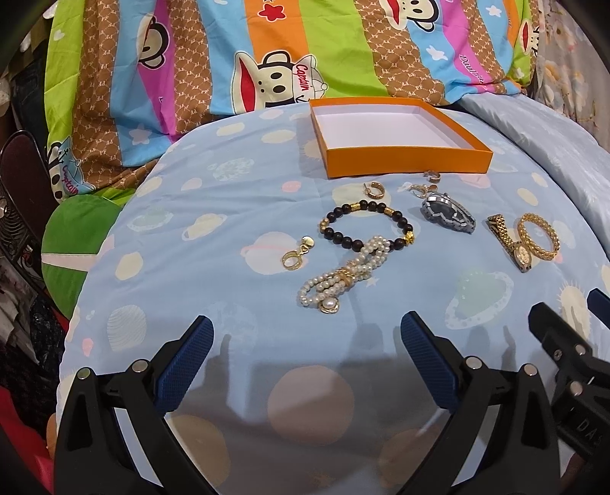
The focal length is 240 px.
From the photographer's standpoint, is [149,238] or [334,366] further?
[149,238]

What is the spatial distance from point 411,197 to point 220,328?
0.634ft

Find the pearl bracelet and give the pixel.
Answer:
[343,276]

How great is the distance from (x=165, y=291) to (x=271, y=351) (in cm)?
10.0

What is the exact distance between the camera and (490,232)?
0.162 meters

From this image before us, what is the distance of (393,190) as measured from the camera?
207mm

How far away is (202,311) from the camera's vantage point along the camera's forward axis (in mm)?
149

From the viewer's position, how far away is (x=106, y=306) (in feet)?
0.509

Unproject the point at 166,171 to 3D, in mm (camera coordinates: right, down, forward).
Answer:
(-208, -115, 296)

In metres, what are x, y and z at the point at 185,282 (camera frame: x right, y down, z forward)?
(-0.092, 0.027, 0.165)

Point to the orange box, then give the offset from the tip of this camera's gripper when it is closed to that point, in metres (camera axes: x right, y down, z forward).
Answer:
(404,158), offset (0.101, -0.124, 0.078)

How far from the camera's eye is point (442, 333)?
11.9cm

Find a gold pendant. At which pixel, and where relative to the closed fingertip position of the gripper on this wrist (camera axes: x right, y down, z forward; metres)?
(297, 253), offset (-0.005, -0.030, 0.041)

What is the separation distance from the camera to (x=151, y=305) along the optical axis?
154 mm

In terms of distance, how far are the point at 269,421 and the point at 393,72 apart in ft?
2.107

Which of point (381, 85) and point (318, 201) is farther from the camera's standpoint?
point (381, 85)

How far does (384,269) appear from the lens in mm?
156

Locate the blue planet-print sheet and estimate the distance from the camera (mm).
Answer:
(229, 213), 211 mm

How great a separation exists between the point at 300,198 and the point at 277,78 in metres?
0.380

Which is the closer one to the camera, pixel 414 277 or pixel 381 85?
pixel 414 277

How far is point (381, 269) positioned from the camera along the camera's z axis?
0.156 m

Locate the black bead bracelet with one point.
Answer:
(366,227)
